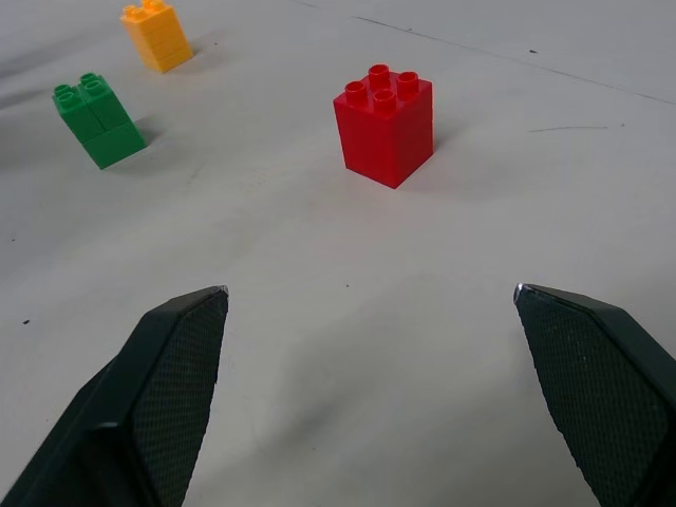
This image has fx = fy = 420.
(1) Which is closest to the camera between the red cube at pixel (383,110) and the green cube at pixel (120,142)? Tell me briefly.
Solution: The red cube.
(2) narrower than 3 centimetres, the green cube at pixel (120,142)? Return a boolean.
Solution: True
(3) how long the green cube at pixel (120,142) is? Tell me briefly.
Solution: close to 2.8 centimetres
(4) Taking depth into account, what's the distance between the red cube at pixel (383,110) and the green cube at pixel (120,142)? Tell me briefly.
Solution: Looks like 15.3 centimetres.
